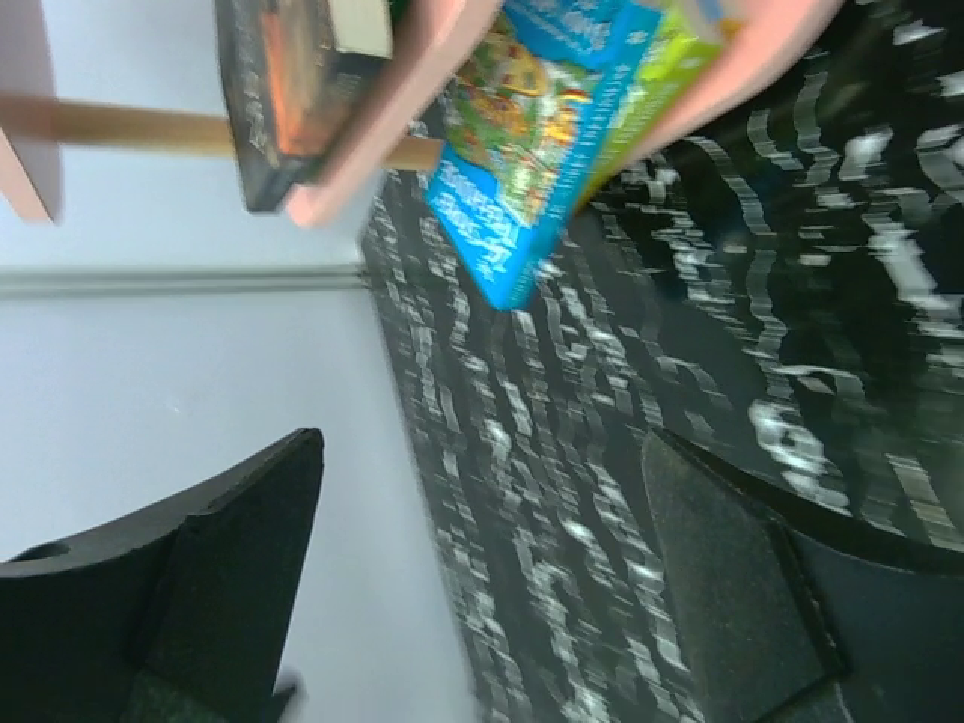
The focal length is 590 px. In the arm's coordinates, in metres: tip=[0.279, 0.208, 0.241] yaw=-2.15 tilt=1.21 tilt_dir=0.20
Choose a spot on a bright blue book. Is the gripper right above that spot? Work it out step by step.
Bright blue book: pixel (539, 86)
Going straight down, the gripper lands at: (947, 374)
Gap right in the picture ~ -0.168 m
Gap up in the picture ~ 0.152 m
Picture right, in the arm's axes = (cos(yaw), sin(yaw)) = (cos(-2.15), sin(-2.15)) = (-0.547, -0.837)
Picture up, in the arm's axes = (-sin(yaw), cos(yaw)) = (0.837, -0.547)
Move = gap right * picture right + gap up * picture up = -0.168 * (-0.547, -0.837) + 0.152 * (0.837, -0.547) = (0.219, 0.057) m
New position = tip + move = (0.279, 0.208) + (0.219, 0.057) = (0.498, 0.265) m
Length of the move = sqrt(0.219**2 + 0.057**2) = 0.226 m
Lined up (within 0.02 m)? 0.226 >= 0.02, so no
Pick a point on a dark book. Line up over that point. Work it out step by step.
Dark book: pixel (303, 61)
Going straight down, the gripper lands at: (947, 374)
Gap right in the picture ~ -0.129 m
Gap up in the picture ~ 0.132 m
Picture right, in the arm's axes = (cos(yaw), sin(yaw)) = (cos(-2.15), sin(-2.15)) = (-0.547, -0.837)
Picture up, in the arm's axes = (-sin(yaw), cos(yaw)) = (0.837, -0.547)
Move = gap right * picture right + gap up * picture up = -0.129 * (-0.547, -0.837) + 0.132 * (0.837, -0.547) = (0.181, 0.036) m
New position = tip + move = (0.279, 0.208) + (0.181, 0.036) = (0.460, 0.244) m
Length of the move = sqrt(0.181**2 + 0.036**2) = 0.185 m
Lined up to begin with (within 0.02 m)? 0.185 >= 0.02, so no
